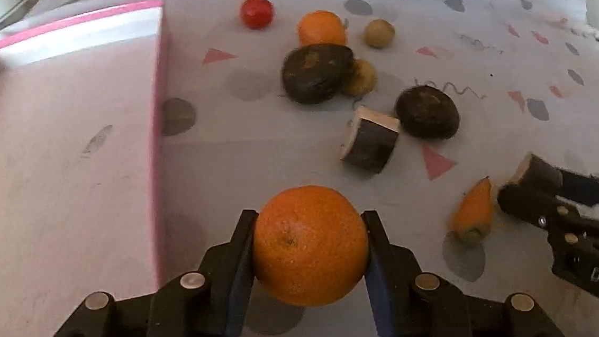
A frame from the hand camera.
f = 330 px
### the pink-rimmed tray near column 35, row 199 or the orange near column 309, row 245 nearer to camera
orange

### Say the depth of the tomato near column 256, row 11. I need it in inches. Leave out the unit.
9.8

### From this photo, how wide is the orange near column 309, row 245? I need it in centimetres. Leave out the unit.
3.6

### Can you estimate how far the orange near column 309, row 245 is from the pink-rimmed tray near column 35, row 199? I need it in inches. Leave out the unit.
6.3

